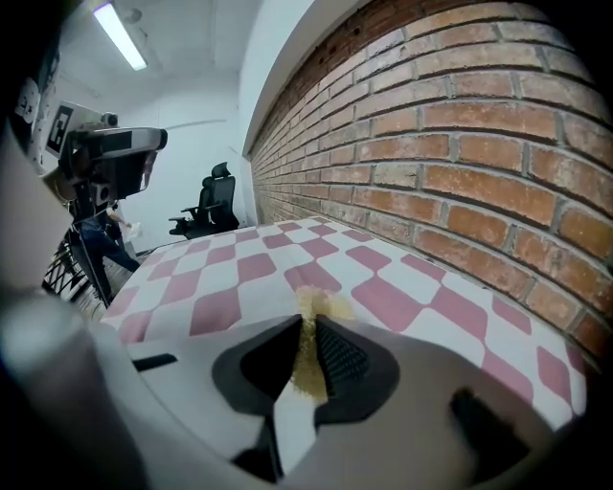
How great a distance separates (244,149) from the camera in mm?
1753

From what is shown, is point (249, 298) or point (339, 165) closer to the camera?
point (249, 298)

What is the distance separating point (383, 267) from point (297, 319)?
0.630ft

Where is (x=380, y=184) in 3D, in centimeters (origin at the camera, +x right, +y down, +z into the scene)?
(17.0, -14.8, 30.7)

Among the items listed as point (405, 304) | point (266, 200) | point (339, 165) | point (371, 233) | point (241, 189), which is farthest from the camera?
point (241, 189)

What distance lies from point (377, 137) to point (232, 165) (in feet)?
8.749

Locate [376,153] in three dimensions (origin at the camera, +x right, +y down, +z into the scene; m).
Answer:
(0.161, -0.221, 0.291)

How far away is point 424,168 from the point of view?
8.20 inches

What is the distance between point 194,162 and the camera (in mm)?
1847

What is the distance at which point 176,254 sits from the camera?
30.2cm

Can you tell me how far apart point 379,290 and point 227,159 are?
9.471ft

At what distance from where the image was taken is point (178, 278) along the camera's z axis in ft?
0.690

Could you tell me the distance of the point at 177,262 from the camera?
0.262 meters

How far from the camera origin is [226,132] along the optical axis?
1907mm

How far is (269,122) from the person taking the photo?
0.935m

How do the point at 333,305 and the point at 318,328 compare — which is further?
the point at 333,305

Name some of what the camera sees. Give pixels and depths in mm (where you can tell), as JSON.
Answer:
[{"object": "sponge", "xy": [315, 307], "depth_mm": 116}, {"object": "office chair", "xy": [213, 207], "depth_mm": 1432}, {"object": "brick wall", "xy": [461, 125]}]

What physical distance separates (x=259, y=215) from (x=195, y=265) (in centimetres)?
218.7
